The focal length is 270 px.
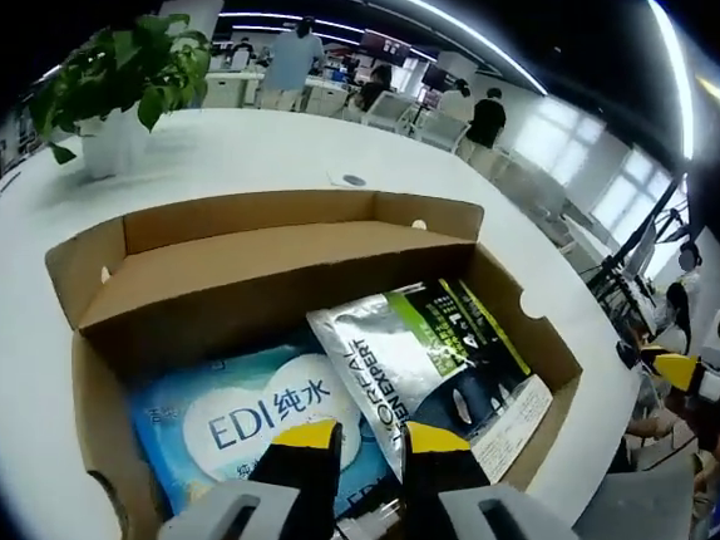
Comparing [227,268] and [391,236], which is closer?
[227,268]

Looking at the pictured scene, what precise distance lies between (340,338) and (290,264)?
5.3 cm

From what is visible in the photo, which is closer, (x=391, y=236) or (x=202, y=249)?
(x=202, y=249)

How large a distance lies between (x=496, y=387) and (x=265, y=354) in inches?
6.27

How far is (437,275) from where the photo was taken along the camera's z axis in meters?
0.217

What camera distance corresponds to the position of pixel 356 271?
0.525 feet

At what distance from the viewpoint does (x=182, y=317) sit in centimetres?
10.5

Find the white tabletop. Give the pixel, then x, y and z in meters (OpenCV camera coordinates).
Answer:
(247, 162), at (-0.197, -0.192, 0.409)

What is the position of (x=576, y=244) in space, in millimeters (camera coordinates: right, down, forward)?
(1774, -276, 1644)

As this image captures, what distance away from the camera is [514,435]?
117 mm

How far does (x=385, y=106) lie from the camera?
216.8 cm

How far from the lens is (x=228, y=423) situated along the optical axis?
0.371 ft

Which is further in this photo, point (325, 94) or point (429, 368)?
point (325, 94)

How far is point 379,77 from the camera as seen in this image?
2115 mm

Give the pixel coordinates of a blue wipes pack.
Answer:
[228,413]

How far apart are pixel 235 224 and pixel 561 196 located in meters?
3.310

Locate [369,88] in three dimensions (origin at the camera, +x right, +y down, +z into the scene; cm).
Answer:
(6.7, -178.2, 214.0)

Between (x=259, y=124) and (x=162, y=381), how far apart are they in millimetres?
686

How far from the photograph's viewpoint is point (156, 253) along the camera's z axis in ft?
0.580

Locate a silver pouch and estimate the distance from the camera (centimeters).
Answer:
[398, 351], 16.0 centimeters
